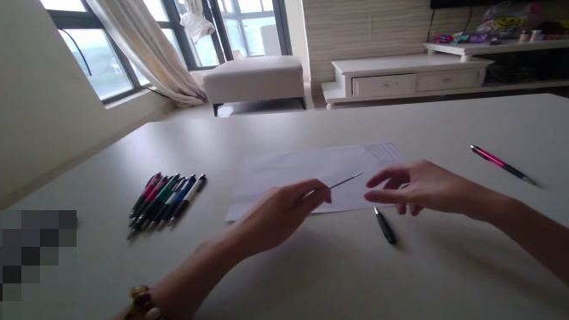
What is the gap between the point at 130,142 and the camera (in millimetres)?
2283

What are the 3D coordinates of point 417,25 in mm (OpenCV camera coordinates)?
(974, -1293, 1721)

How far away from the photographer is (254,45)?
16.300ft

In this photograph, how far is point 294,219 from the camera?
30.9 centimetres

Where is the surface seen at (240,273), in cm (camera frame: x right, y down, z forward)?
(-4.1, 14.1, 29.2)

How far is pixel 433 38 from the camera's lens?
178.3 centimetres

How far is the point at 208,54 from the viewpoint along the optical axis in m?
3.635

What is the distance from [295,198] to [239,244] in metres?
0.078

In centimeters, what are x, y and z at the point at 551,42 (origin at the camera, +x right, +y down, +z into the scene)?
(168.0, -96.5, 143.8)

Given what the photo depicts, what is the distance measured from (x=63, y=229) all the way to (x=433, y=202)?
1.618 ft

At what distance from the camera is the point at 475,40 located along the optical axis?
5.074 ft

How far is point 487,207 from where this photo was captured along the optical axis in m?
0.252

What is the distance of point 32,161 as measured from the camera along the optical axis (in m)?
1.195

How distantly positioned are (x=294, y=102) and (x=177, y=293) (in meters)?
1.830

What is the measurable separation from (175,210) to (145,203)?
0.053 meters

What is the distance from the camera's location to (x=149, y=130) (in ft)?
7.588
